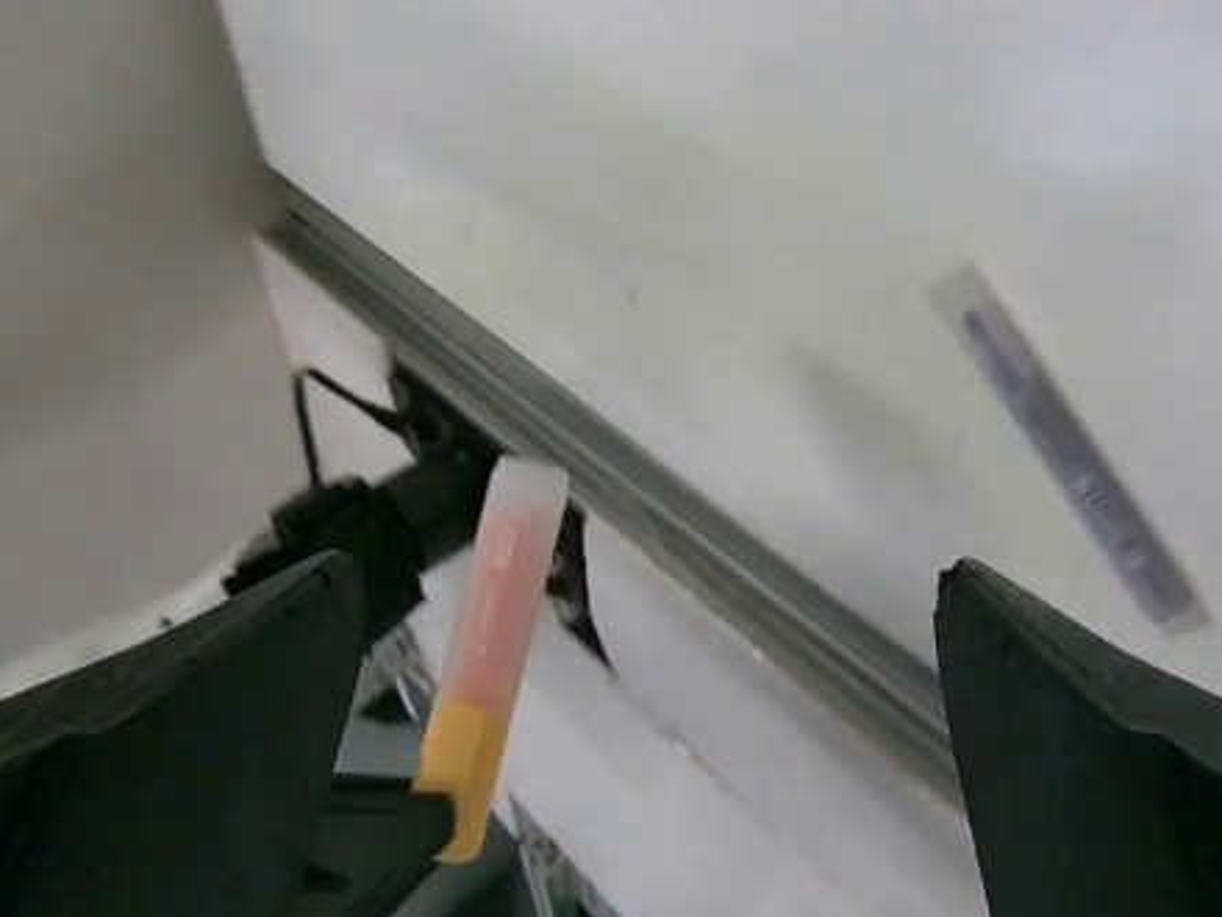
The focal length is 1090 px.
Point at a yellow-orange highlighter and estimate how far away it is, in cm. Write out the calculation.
Position in the image: (526, 501)
Edge pixels: (451, 799), (534, 465)
Span in pixels = √((534 - 451)² + (799 - 465)²) = 344 px
True span ≈ 9.8 cm
Distance = focal length · true span / span in pixels = 1090 · 9.8 / 344 = 31.1 cm
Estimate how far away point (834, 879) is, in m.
0.56
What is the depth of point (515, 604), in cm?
31.3
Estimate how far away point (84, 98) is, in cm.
68.0
